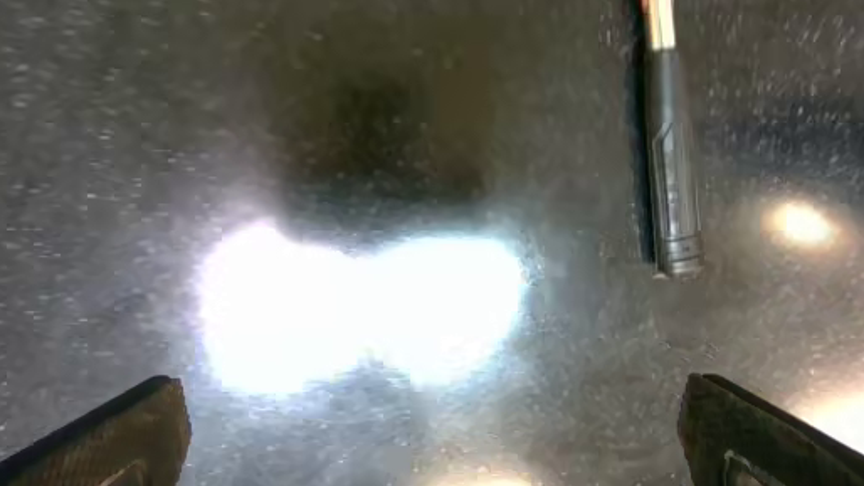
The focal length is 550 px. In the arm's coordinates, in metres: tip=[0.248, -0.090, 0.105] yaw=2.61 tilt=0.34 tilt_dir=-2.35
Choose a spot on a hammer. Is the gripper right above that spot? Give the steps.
Hammer: at (664, 126)
Going straight down, the gripper lands at: (413, 253)
Error right in the image ≈ 0.088 m
Error up in the image ≈ 0.048 m
Image right, in the arm's axes = (cos(yaw), sin(yaw)) = (cos(2.61), sin(2.61)) = (-0.862, 0.507)
Image up, in the arm's axes = (-sin(yaw), cos(yaw)) = (-0.507, -0.862)
Move = error right × image right + error up × image up = 0.088 × (-0.862, 0.507) + 0.048 × (-0.507, -0.862) = (-0.100, 0.003) m
Goal = tip + move = (0.248, -0.090) + (-0.100, 0.003) = (0.148, -0.087) m
Distance to move = √((-0.100)² + 0.003²) = 0.100 m
Lined up (within 0.02 m)? 0.100 ≥ 0.02, so no
